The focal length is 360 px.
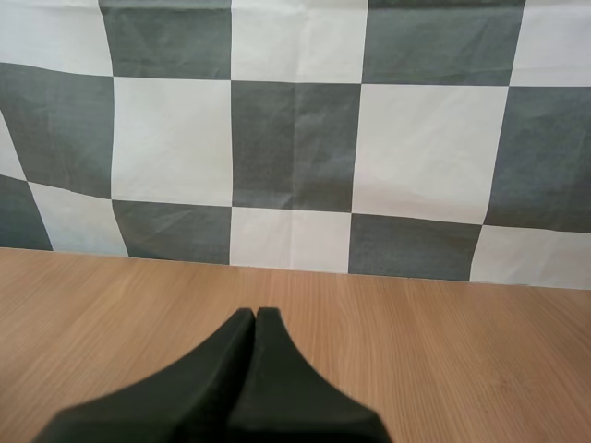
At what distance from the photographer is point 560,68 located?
37.2 centimetres

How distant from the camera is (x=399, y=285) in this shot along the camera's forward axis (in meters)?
0.457

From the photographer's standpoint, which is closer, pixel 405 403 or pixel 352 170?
pixel 405 403

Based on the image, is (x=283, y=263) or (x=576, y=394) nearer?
(x=576, y=394)

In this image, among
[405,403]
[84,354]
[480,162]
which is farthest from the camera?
[480,162]

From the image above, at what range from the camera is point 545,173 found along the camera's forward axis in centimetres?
40.4

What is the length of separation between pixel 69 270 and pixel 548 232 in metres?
0.599

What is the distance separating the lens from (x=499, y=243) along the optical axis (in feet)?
1.452

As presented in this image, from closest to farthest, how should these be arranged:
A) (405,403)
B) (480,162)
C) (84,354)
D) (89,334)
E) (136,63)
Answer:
(405,403), (84,354), (89,334), (480,162), (136,63)

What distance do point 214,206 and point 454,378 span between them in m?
0.341

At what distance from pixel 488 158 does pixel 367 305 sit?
0.726 ft

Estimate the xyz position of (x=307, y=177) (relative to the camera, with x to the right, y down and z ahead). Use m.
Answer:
(0.013, -0.061, 0.457)

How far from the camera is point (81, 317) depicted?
37.3cm

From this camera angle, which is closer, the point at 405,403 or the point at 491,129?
the point at 405,403

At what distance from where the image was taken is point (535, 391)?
30.8 cm

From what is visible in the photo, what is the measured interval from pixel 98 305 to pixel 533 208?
20.16 inches

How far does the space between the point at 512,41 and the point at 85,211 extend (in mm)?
574

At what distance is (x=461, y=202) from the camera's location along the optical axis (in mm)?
433

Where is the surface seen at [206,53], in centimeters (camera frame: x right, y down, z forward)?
(-11.0, -20.7, 43.0)

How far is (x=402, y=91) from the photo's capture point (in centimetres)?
41.0

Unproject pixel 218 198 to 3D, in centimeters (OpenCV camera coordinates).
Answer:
(-10.5, -3.5, 47.7)

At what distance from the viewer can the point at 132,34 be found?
0.432 metres

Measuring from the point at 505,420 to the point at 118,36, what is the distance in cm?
56.6
